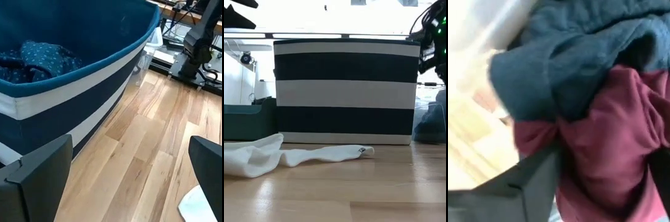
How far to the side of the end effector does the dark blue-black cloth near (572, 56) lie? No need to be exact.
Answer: 17 millimetres left.
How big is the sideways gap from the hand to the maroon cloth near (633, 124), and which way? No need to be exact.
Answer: 10 millimetres right.
